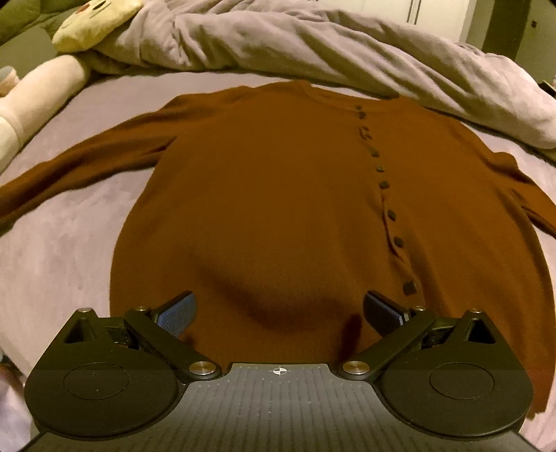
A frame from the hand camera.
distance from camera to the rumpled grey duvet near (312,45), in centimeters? Its depth is about 40.1 cm.
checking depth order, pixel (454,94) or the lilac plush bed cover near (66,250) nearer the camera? Looks like the lilac plush bed cover near (66,250).
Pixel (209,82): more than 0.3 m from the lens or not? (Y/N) Y.
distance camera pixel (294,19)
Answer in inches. Roughly 15.7 in from the viewpoint.
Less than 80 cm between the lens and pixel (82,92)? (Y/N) Y.
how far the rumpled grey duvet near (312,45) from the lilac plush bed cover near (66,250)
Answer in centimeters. It comes to 50.8 cm.
